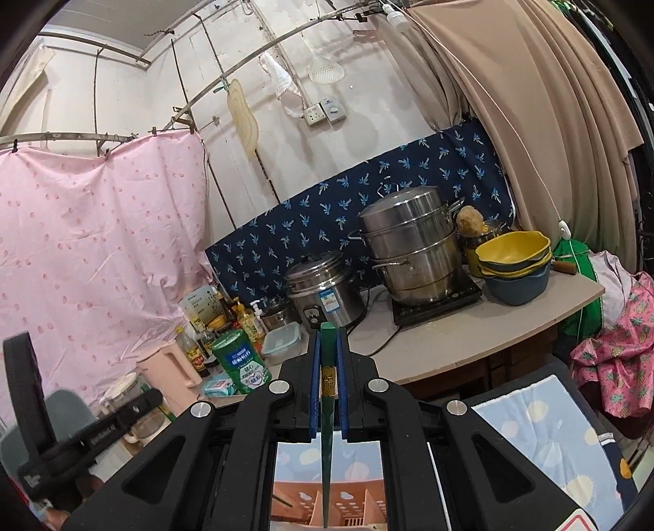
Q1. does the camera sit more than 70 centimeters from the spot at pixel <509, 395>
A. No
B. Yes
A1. A

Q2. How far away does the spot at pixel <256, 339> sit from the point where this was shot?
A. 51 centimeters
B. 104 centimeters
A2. B

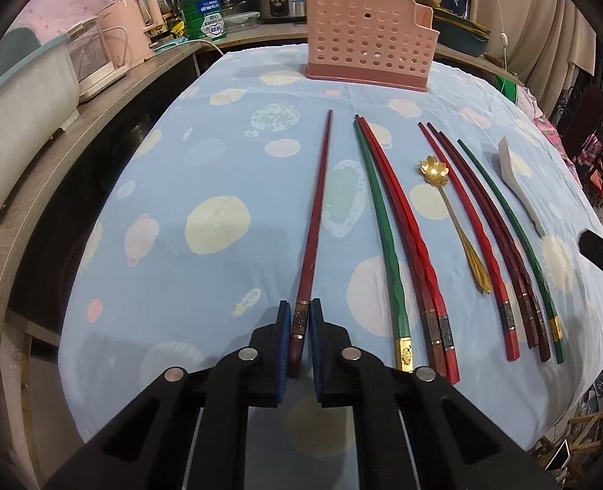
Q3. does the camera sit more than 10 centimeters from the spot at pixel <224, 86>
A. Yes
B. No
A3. A

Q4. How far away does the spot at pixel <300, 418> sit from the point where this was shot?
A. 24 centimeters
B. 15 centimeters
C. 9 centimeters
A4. C

